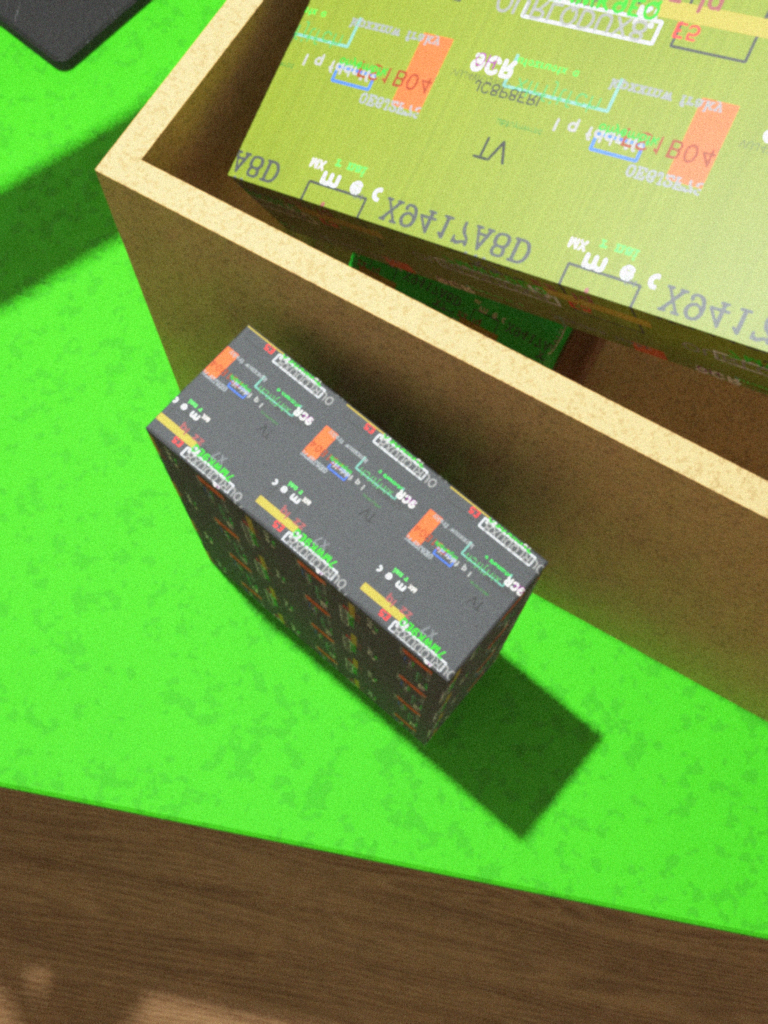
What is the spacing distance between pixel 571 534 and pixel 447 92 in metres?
0.198

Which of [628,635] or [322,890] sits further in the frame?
[322,890]

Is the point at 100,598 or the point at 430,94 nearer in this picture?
the point at 430,94

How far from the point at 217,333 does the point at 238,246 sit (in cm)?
9.7

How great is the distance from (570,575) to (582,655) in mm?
66

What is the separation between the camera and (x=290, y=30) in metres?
0.505

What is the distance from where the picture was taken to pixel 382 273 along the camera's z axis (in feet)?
1.960

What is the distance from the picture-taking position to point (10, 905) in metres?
1.218

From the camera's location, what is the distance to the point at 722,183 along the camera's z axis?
0.386 m

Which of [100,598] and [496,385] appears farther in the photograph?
[100,598]

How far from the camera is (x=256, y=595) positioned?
593 millimetres

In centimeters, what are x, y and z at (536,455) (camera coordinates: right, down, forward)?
(6.2, -2.3, 45.4)

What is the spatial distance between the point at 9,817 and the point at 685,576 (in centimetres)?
99.1

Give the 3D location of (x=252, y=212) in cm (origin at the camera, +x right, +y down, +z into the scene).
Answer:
(-6.7, -15.2, 56.8)

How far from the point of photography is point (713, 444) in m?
0.640

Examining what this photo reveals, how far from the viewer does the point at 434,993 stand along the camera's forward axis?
119.4 centimetres

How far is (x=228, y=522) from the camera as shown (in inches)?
18.70

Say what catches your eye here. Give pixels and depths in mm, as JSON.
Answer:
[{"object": "box", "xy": [343, 532], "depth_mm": 426}]
